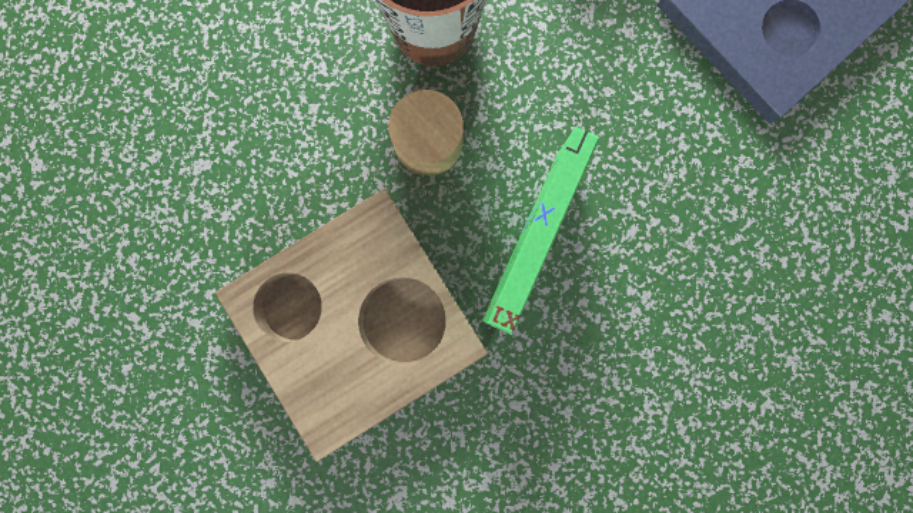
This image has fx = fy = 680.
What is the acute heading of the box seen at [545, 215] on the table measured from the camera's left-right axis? About 66 deg
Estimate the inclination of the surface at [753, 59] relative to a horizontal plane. About 0 deg
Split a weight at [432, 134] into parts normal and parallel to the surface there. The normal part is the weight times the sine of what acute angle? About 90 deg
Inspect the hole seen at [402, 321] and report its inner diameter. About 0.043 meters
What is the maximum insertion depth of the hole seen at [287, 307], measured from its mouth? About 0.018 meters
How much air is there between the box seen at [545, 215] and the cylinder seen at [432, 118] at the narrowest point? About 0.047 meters
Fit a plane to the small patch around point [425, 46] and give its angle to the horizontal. About 84 deg
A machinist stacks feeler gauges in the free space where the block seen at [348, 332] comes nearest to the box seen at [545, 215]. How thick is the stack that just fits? About 0.007 meters
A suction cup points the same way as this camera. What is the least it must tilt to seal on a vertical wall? About 86 deg
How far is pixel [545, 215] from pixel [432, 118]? About 0.077 meters
